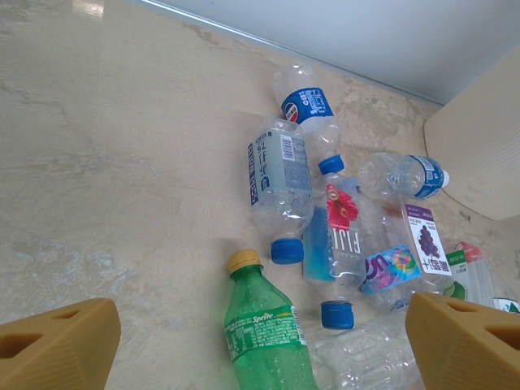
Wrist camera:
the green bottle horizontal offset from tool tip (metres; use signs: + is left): -0.006
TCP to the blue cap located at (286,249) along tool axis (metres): 0.184
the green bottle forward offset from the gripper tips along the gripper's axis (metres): 0.095
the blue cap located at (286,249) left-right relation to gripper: right
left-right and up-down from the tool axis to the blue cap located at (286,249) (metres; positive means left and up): [-0.027, -0.113]
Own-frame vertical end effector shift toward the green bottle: down
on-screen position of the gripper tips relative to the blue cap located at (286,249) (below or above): below
